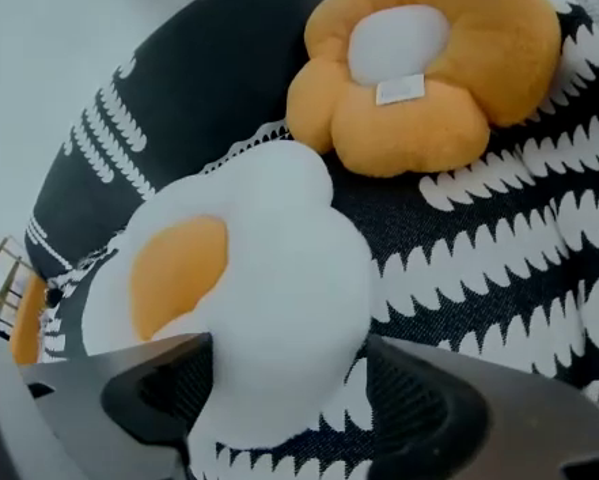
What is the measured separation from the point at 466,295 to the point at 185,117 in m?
0.444

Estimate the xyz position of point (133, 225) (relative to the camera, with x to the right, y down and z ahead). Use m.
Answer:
(-0.213, -0.019, 0.219)

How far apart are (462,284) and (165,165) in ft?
1.588

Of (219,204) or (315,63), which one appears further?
(315,63)

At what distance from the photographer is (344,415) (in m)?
0.110

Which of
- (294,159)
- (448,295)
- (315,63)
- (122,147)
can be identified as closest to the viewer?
(448,295)

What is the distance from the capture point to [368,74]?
176 millimetres

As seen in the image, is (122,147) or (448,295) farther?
(122,147)

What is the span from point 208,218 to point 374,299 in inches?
6.00

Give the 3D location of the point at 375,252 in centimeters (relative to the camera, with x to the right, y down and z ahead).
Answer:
(5.9, 1.0, 15.4)

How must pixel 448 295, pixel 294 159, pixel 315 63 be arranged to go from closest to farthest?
pixel 448 295 < pixel 294 159 < pixel 315 63

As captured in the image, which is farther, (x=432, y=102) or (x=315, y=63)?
(x=315, y=63)

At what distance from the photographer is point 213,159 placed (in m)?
0.366

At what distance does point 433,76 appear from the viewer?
5.04 inches

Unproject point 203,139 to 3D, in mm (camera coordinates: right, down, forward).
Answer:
(-177, -186, 334)

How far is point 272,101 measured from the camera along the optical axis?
300 mm

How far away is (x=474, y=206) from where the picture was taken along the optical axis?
0.131 m

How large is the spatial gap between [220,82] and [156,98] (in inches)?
4.85

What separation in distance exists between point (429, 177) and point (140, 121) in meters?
0.464

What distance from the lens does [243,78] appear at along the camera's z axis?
27.1 centimetres

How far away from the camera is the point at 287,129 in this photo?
1.102ft

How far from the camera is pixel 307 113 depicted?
219mm

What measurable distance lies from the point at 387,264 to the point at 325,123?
16.4 cm
